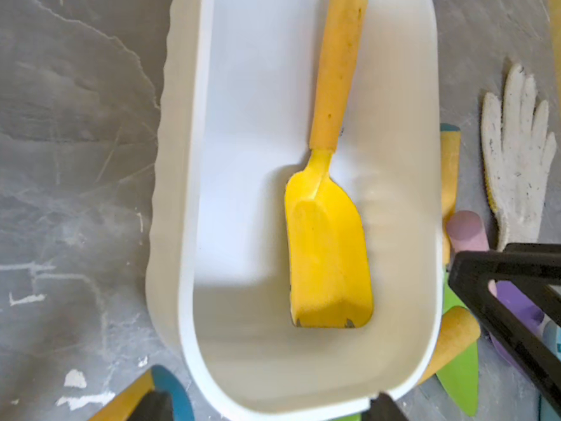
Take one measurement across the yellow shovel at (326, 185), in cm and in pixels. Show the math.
Physical size ≈ 17.6 cm
Opposite edges: (324, 25), (329, 326)
Size in the image = sqrt((329 - 324)^2 + (326 - 25)^2) = 301 px
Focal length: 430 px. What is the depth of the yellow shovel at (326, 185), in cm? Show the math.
Distance = focal length * physical size / size in the image = 430 * 17.6 / 301 = 25.1 cm
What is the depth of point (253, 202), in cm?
24.8
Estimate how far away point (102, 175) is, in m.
0.201
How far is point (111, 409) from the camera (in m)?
0.144
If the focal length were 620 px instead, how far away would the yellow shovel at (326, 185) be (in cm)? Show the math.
Distance = focal length * physical size / size in the image = 620 * 17.6 / 301 = 36.3 cm
